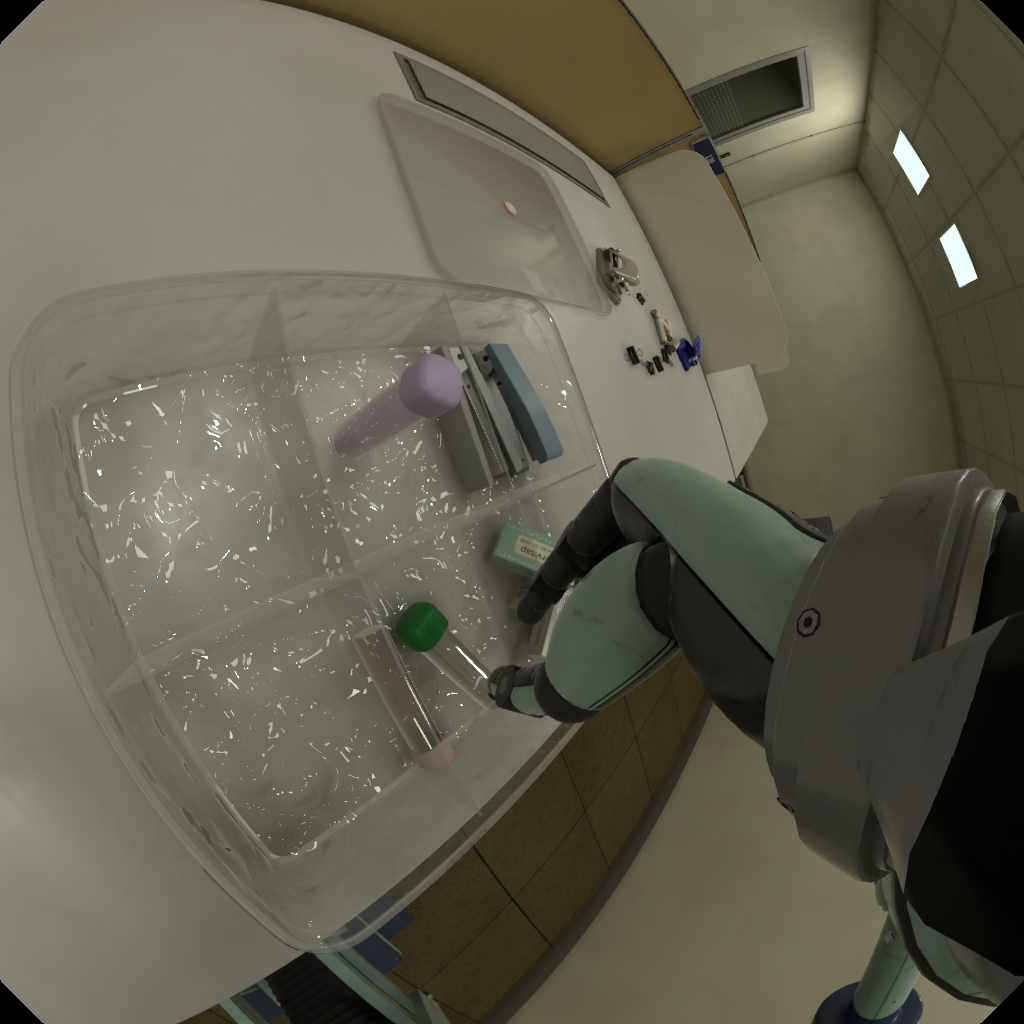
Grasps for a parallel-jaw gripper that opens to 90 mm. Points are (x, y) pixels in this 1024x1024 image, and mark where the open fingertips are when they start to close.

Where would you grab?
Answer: [[389, 597], [428, 653]]

